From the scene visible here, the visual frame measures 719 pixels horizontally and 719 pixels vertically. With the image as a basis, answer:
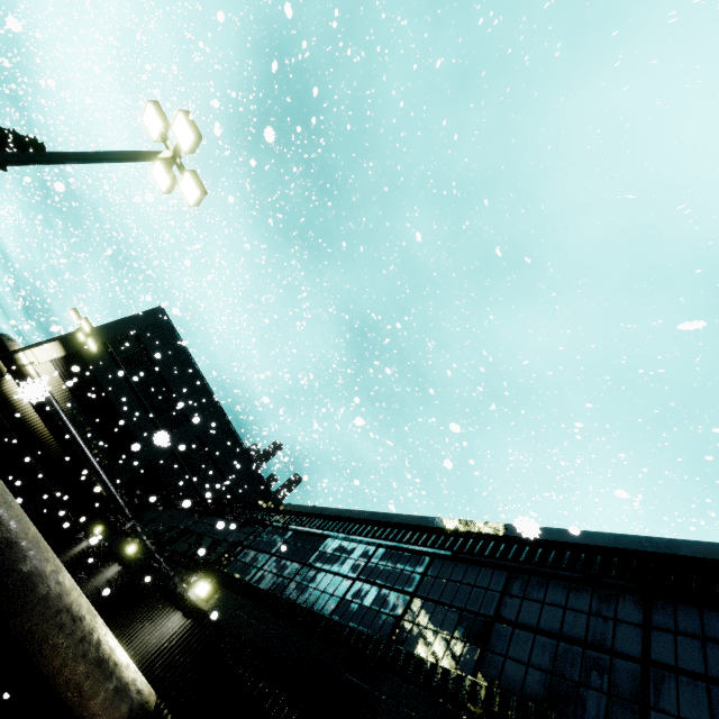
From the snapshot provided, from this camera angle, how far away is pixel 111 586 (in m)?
9.88

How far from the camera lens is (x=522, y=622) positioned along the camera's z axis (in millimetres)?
4066

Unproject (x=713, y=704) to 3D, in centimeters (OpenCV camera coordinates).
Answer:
(278, 271, 282)

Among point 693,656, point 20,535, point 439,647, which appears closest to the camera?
point 693,656

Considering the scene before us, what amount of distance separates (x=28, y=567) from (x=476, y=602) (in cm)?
576

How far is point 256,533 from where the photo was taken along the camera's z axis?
9.10 meters

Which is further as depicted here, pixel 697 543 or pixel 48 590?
pixel 48 590

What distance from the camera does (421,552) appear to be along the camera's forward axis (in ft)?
18.9

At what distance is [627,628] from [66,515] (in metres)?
24.6

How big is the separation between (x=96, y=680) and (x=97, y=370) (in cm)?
2126

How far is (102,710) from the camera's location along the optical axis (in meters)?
4.73

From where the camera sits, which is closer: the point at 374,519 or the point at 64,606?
the point at 64,606

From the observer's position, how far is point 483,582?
4.77 meters

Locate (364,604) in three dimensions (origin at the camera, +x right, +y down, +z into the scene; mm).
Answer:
(75, 3665, 5367)

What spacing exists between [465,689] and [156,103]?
1254 cm

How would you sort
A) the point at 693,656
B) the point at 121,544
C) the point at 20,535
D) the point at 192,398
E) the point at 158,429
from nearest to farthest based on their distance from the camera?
the point at 693,656, the point at 20,535, the point at 121,544, the point at 158,429, the point at 192,398

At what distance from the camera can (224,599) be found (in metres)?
6.91

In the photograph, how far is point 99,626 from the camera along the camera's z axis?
16.8ft

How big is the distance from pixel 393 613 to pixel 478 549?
147cm

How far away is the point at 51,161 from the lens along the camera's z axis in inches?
288

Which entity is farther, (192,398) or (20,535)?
(192,398)

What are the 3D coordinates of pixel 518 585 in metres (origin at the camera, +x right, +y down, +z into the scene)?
(1.99, 2.83, 4.50)

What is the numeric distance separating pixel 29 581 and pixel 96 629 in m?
1.17
